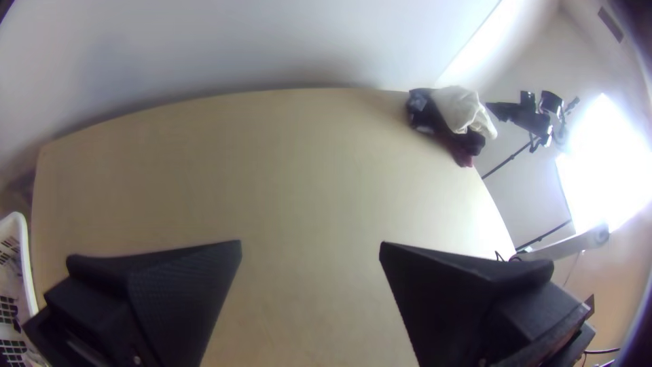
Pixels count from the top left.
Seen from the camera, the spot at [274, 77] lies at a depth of 0.62 m.
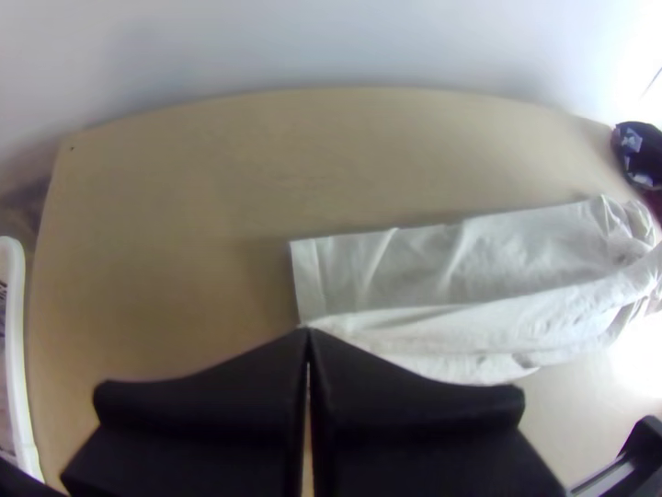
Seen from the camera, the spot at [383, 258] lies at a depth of 0.28 m.
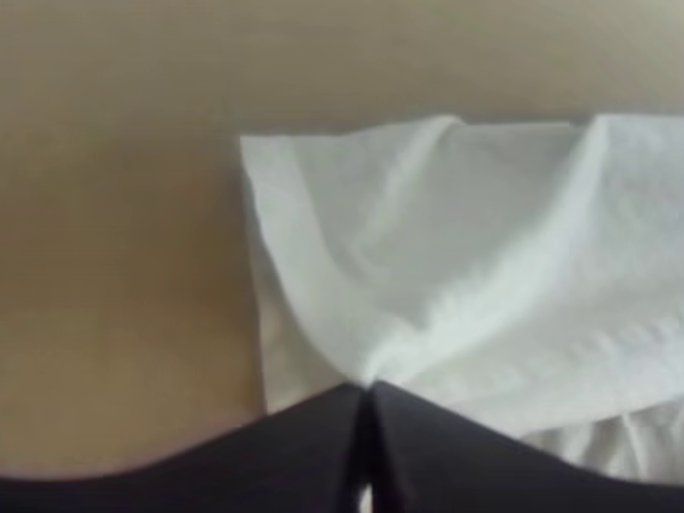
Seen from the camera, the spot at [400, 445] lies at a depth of 0.07 m.
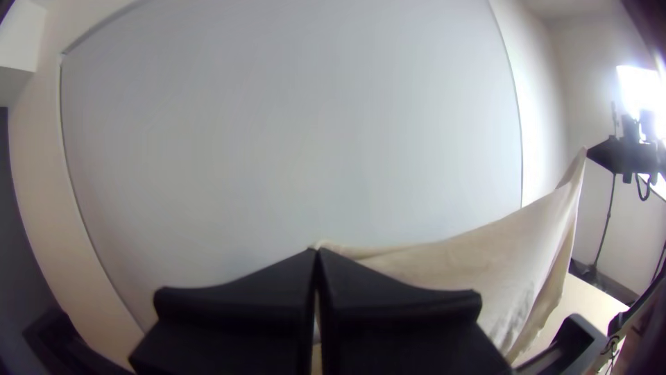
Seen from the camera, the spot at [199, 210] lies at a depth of 0.59 m.
